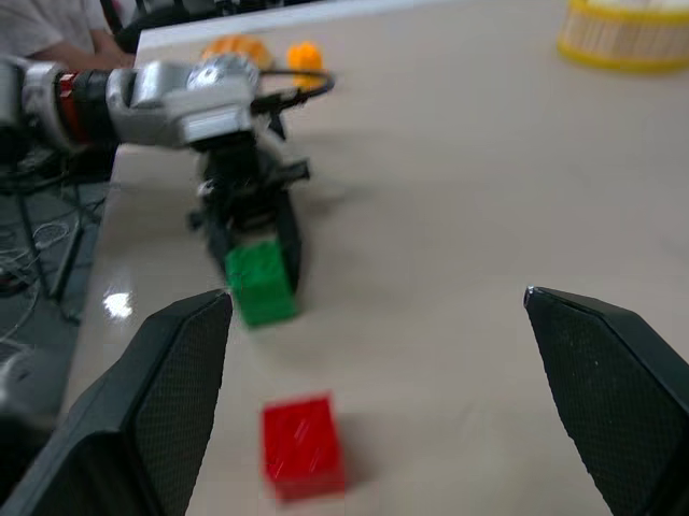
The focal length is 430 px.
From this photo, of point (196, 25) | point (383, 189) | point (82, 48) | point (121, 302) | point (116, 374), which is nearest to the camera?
point (116, 374)

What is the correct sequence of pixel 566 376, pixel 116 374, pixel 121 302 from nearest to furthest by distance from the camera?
1. pixel 116 374
2. pixel 566 376
3. pixel 121 302

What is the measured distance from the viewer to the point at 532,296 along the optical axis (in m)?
0.100

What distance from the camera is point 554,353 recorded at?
9.0cm

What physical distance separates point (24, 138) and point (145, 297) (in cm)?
16.1

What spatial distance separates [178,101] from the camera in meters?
0.256

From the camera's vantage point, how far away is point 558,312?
8.8 cm

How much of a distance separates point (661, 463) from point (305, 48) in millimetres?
510

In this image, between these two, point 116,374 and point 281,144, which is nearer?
point 116,374

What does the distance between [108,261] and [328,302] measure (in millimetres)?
172

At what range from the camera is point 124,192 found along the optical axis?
0.374 m

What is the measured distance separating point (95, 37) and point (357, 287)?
109.2 centimetres

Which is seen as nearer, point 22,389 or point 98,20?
point 22,389

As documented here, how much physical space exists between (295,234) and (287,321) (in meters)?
0.062

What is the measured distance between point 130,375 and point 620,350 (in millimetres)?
76

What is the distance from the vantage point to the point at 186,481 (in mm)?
71

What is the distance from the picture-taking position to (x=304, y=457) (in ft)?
0.509

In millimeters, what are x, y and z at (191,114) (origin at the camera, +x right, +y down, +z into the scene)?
(-90, -86, 255)

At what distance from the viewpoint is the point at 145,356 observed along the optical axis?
0.066 metres

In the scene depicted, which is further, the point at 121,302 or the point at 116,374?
the point at 121,302

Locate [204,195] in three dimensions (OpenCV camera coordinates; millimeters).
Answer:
(-92, -42, 287)

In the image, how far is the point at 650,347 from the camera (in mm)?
67

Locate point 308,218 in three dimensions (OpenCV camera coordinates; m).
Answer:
(-0.025, -0.029, 0.322)
